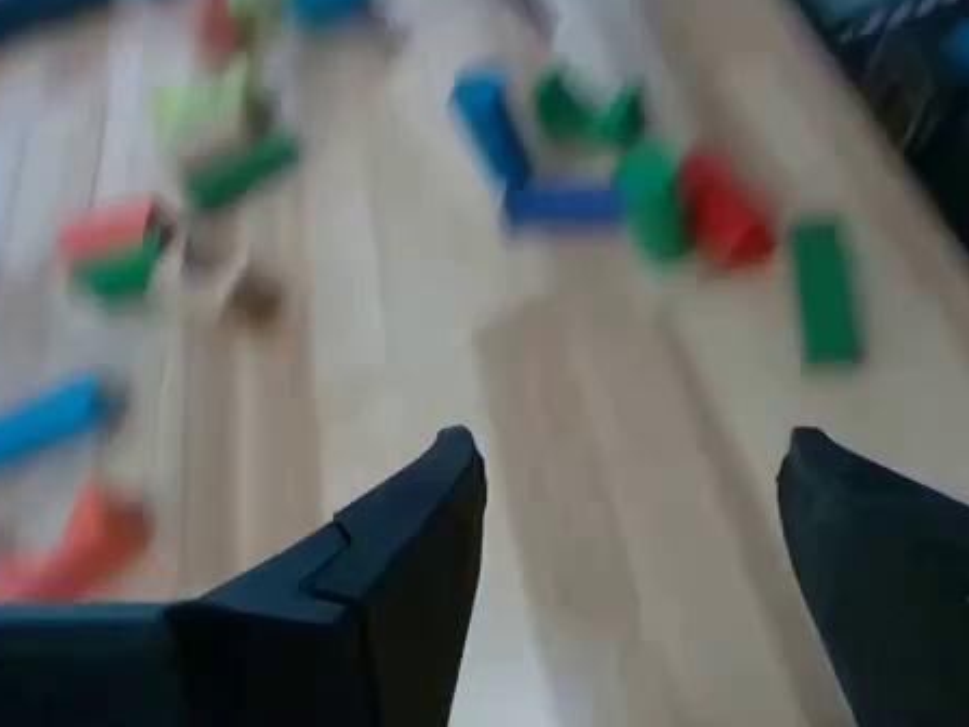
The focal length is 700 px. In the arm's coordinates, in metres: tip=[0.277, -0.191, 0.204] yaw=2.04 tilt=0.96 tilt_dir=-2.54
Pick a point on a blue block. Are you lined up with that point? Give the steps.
Blue block: at (479, 91)
Where the gripper would land, going straight down: (689, 676)
Offset right in the image ≈ -0.075 m
Offset up in the image ≈ 0.260 m
Image right, in the arm's axes = (cos(yaw), sin(yaw)) = (cos(2.04), sin(2.04)) = (-0.452, 0.892)
Image up, in the arm's axes = (-sin(yaw), cos(yaw)) = (-0.892, -0.452)
Move = offset right × image right + offset up × image up = -0.075 × (-0.452, 0.892) + 0.260 × (-0.892, -0.452) = (-0.198, -0.184) m
Goal = tip + move = (0.277, -0.191) + (-0.198, -0.184) = (0.079, -0.375) m
Length of the move = √((-0.198)² + (-0.184)²) = 0.270 m
Lined up (within 0.02 m)? 0.270 ≥ 0.02, so no
